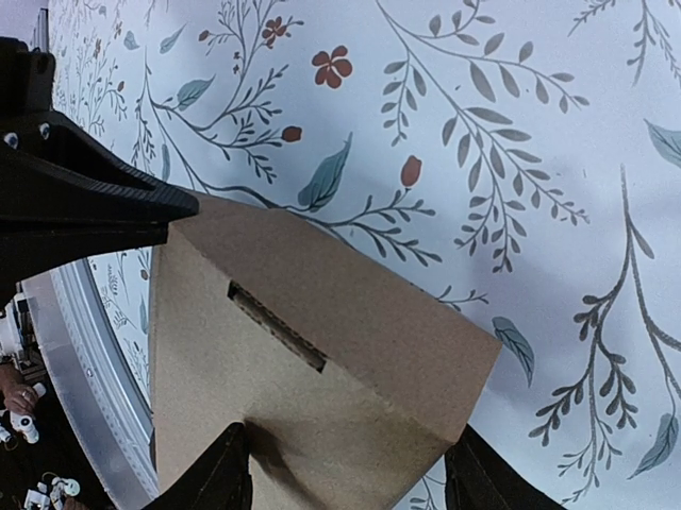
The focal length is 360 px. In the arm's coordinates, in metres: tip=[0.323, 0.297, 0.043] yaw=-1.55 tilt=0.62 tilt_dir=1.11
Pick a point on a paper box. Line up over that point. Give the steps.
Paper box: pixel (282, 334)
Spot straight below the gripper: (346, 440)
Error right in the image ≈ -0.004 m
Error up in the image ≈ 0.038 m
Image right, in the arm's axes = (cos(yaw), sin(yaw)) = (cos(-1.55), sin(-1.55)) = (0.021, -1.000)
Image up, in the arm's axes = (-sin(yaw), cos(yaw)) = (1.000, 0.021)
Move = error right · image right + error up · image up = -0.004 · (0.021, -1.000) + 0.038 · (1.000, 0.021) = (0.038, 0.005) m
Goal = tip + move = (0.323, 0.297) + (0.038, 0.005) = (0.361, 0.302) m
Length of the move = √(0.038² + 0.005²) = 0.038 m
Lined up before the move (within 0.02 m)? 0.038 ≥ 0.02, so no
